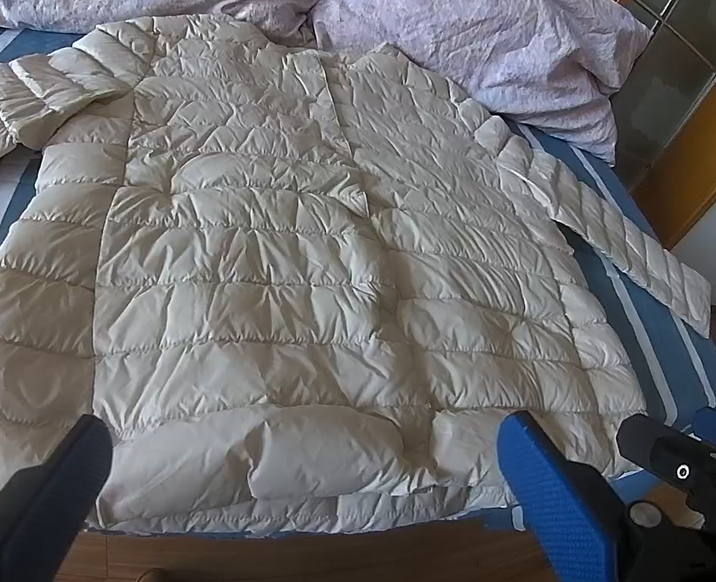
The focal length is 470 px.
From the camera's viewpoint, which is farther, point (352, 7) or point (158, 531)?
point (352, 7)

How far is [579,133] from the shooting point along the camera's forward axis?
0.77 meters

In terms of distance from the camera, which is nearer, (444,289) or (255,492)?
(255,492)

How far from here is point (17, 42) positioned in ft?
1.38

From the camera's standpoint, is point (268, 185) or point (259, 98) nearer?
point (268, 185)

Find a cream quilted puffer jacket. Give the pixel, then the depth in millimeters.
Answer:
(280, 281), 312 millimeters

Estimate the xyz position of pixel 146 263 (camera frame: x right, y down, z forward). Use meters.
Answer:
(-0.138, -0.018, 0.283)

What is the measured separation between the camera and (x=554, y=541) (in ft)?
0.28

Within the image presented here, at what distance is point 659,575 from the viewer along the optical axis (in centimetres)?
5.5

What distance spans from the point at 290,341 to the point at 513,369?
0.17 m

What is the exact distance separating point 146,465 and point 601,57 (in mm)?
897

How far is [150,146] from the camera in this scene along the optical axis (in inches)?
13.75

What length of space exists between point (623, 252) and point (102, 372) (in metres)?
0.62

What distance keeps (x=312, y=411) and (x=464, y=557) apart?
0.96m

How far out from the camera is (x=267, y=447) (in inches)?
8.82

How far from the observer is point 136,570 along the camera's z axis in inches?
28.45

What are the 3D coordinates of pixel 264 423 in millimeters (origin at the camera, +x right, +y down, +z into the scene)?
(-47, 67, 227)

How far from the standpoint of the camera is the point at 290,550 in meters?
0.86
